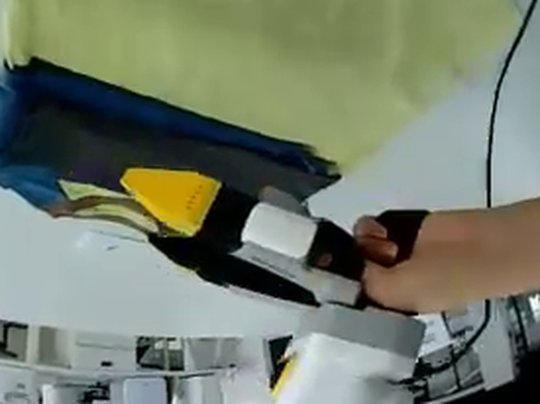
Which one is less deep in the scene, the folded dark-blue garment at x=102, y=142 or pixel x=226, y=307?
folded dark-blue garment at x=102, y=142
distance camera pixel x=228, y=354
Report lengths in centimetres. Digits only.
296.0
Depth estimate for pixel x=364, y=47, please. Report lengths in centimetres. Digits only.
28.6
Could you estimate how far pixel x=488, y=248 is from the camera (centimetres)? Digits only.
20.0
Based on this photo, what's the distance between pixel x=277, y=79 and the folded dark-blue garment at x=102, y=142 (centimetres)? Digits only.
14.4
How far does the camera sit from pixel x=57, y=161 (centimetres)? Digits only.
31.2
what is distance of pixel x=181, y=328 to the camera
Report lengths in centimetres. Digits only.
103.5
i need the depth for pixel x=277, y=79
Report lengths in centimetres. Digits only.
29.2
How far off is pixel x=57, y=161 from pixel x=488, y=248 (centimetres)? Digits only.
32.0
